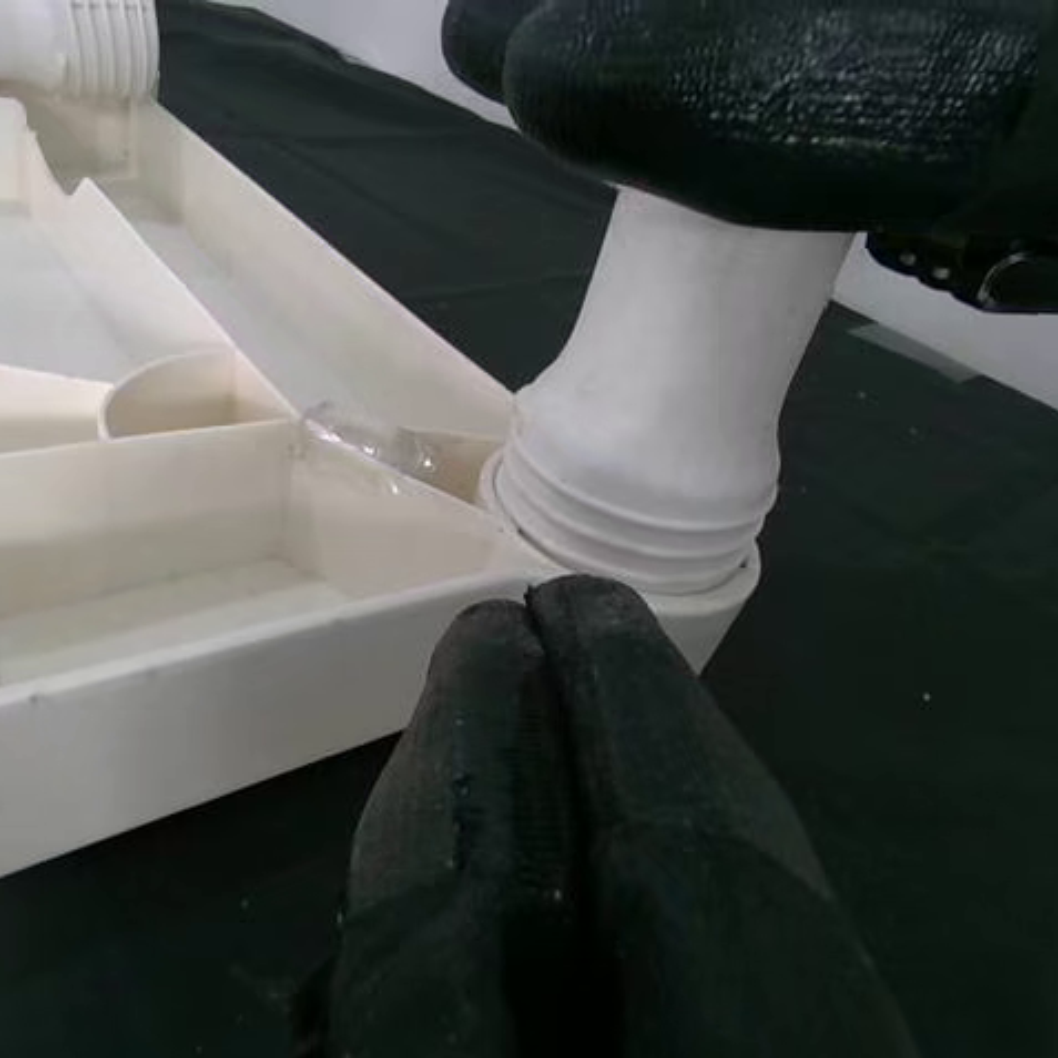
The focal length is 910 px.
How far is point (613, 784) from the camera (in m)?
0.064
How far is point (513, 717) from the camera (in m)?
0.071
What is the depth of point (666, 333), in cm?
15.4
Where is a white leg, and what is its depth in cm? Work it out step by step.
Pixel: (639, 464)
Edge pixels: (562, 355), (776, 423)
Span in the image = sqrt((776 - 562)^2 + (423 - 355)^2) = 225 px
Physical span ≈ 4.1 cm
Depth = focal length * physical span / span in the image = 910 * 4.1 / 225 = 16.6 cm
